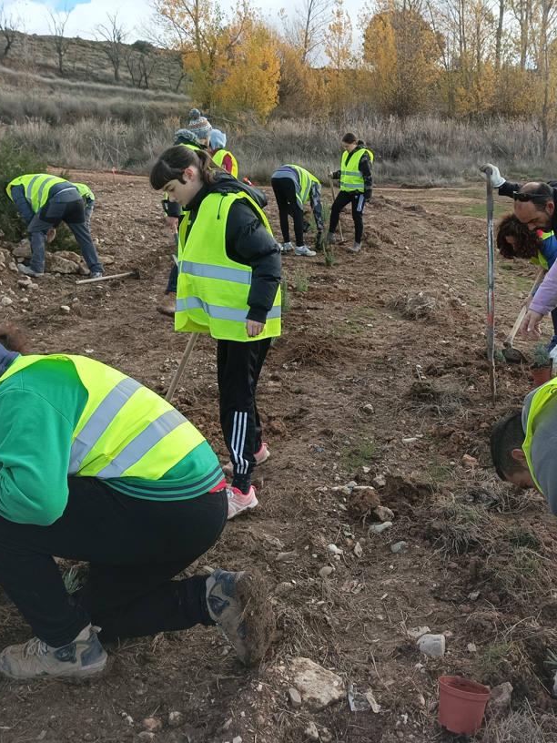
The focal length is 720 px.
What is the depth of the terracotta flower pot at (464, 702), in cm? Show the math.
Edge pixels: (463, 677), (463, 735)
Actual size ≈ 17.5 cm
Size in the image = 735 - 677 = 58 px
Depth = focal length * actual size / size in the image = 720 * 17.5 / 58 = 217.2 cm
